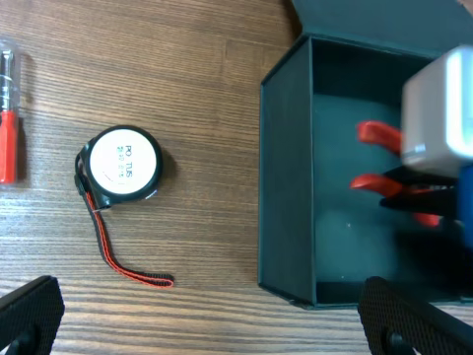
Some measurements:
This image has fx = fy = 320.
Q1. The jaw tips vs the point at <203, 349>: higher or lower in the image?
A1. higher

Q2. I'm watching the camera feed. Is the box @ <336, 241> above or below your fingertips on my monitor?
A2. above

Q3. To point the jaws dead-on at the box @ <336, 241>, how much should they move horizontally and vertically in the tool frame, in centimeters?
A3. right by 11.1; down by 10.4

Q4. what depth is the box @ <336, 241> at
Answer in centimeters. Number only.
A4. 28.6

